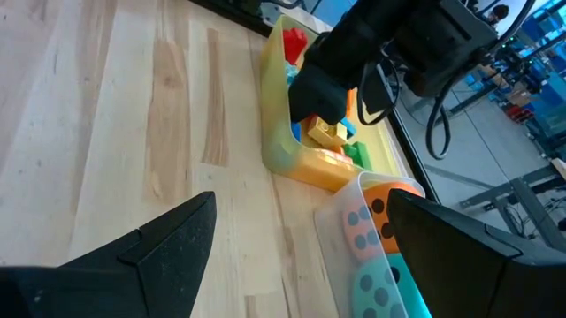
Adding atmospheric haze in post, where far objects fade toward gray, which of the teal die seen at (x=376, y=299) or the red block seen at (x=294, y=35) would fade more toward gray?
Answer:
the red block
In a depth map where nearer surfaces are rendered brighter, which of the red block seen at (x=294, y=35) or the teal die seen at (x=376, y=299) would appear darker?
Answer:
the red block
To come at the teal die seen at (x=376, y=299) from its side facing the gripper, should you approach it from its right or left, in the camera's view?
Answer:
left
If a spotlight crossed the photo starting at the left edge, would it light the teal die seen at (x=376, y=299) before or after lighting the centre?
Answer:
after
